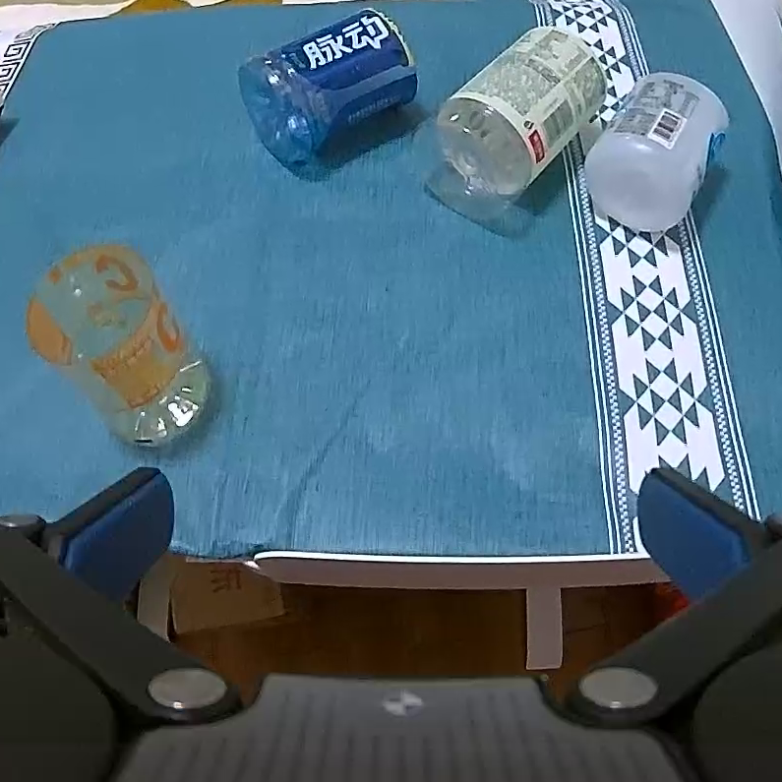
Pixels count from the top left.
(1) Which way do you tap the frosted white cup at [658, 150], left or right in this view, to close the gap between it and the blue cup at [330, 87]?
Solution: left
(2) Is the blue cup at [330, 87]'s pixel column index in the image lower than the frosted white cup at [658, 150]'s?
Solution: yes
